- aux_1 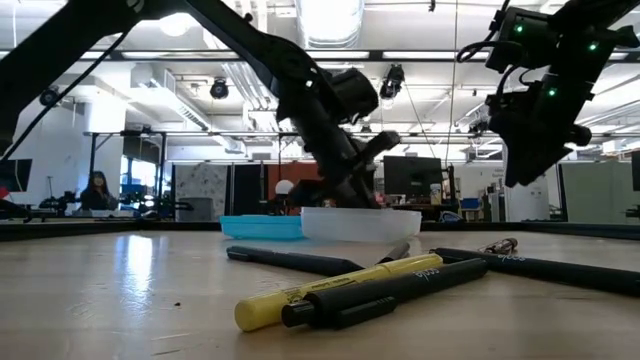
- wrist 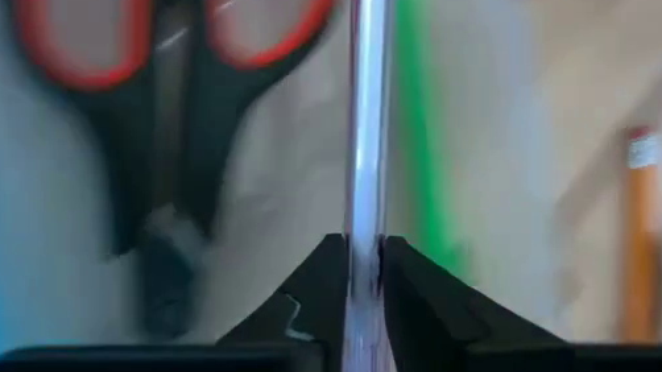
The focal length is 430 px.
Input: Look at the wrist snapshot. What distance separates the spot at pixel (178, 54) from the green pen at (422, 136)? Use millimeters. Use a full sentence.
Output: As the crow flies, the spot at pixel (178, 54) to the green pen at (422, 136) is 83 mm.
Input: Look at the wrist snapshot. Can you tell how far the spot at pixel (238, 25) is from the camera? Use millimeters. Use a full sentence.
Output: Measured from the camera, the spot at pixel (238, 25) is 107 mm away.
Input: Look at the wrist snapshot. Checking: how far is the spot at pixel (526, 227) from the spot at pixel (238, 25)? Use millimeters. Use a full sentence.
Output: Measured point to point, the spot at pixel (526, 227) and the spot at pixel (238, 25) are 136 mm apart.
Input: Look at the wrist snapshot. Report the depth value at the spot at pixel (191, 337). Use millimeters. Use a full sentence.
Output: Measured from the camera, the spot at pixel (191, 337) is 110 mm away.
